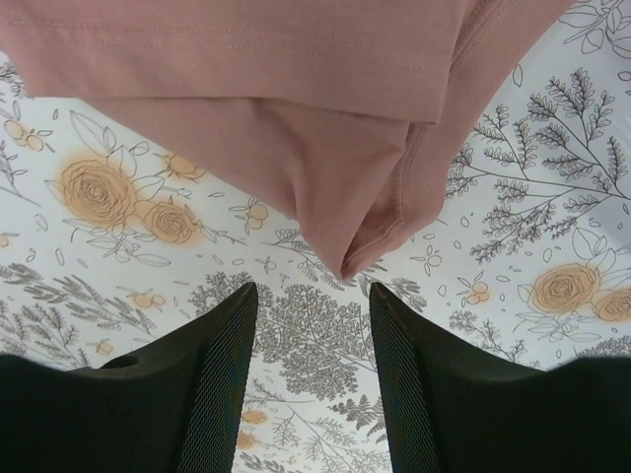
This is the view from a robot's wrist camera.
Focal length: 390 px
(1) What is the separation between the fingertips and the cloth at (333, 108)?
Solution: approximately 0.078 m
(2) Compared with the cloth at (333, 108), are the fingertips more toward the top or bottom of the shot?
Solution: bottom
